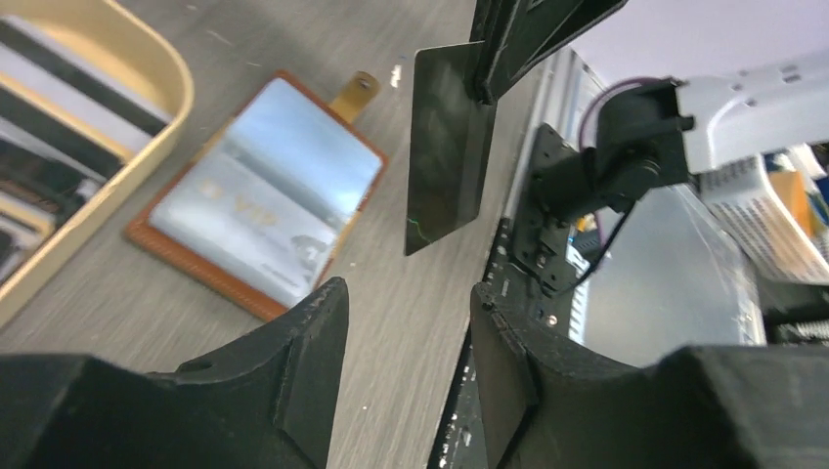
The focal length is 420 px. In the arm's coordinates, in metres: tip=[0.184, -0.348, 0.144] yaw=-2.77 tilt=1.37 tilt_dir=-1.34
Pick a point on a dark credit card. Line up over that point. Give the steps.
Dark credit card: pixel (444, 147)
Spot straight below the gripper: (284, 348)
Error right in the image ≈ 0.009 m
Error up in the image ≈ 0.058 m
Image right, in the arm's axes = (cos(yaw), sin(yaw)) = (cos(-2.77), sin(-2.77)) = (-0.932, -0.363)
Image up, in the arm's axes = (-sin(yaw), cos(yaw)) = (0.363, -0.932)
Move = error right × image right + error up × image up = 0.009 × (-0.932, -0.363) + 0.058 × (0.363, -0.932) = (0.013, -0.057) m
Goal = tip + move = (0.184, -0.348) + (0.013, -0.057) = (0.197, -0.405) m
Distance to move = √(0.013² + (-0.057)²) = 0.058 m
Lined up before the move (within 0.02 m)? 0.058 ≥ 0.02, so no
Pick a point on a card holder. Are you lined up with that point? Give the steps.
Card holder: pixel (259, 209)
Spot straight below the gripper: (284, 348)
Error right in the image ≈ -0.031 m
Error up in the image ≈ 0.077 m
Image right, in the arm's axes = (cos(yaw), sin(yaw)) = (cos(-2.77), sin(-2.77)) = (-0.932, -0.363)
Image up, in the arm's axes = (-sin(yaw), cos(yaw)) = (0.363, -0.932)
Move = error right × image right + error up × image up = -0.031 × (-0.932, -0.363) + 0.077 × (0.363, -0.932) = (0.057, -0.061) m
Goal = tip + move = (0.184, -0.348) + (0.057, -0.061) = (0.241, -0.409) m
Distance to move = √(0.057² + (-0.061)²) = 0.083 m
Lined up (within 0.02 m)? 0.083 ≥ 0.02, so no
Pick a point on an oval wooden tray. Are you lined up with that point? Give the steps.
Oval wooden tray: pixel (167, 68)
Spot straight below the gripper: (284, 348)
Error right in the image ≈ -0.096 m
Error up in the image ≈ 0.130 m
Image right, in the arm's axes = (cos(yaw), sin(yaw)) = (cos(-2.77), sin(-2.77)) = (-0.932, -0.363)
Image up, in the arm's axes = (-sin(yaw), cos(yaw)) = (0.363, -0.932)
Move = error right × image right + error up × image up = -0.096 × (-0.932, -0.363) + 0.130 × (0.363, -0.932) = (0.137, -0.086) m
Goal = tip + move = (0.184, -0.348) + (0.137, -0.086) = (0.321, -0.434) m
Distance to move = √(0.137² + (-0.086)²) = 0.162 m
Lined up (within 0.02 m)? 0.162 ≥ 0.02, so no
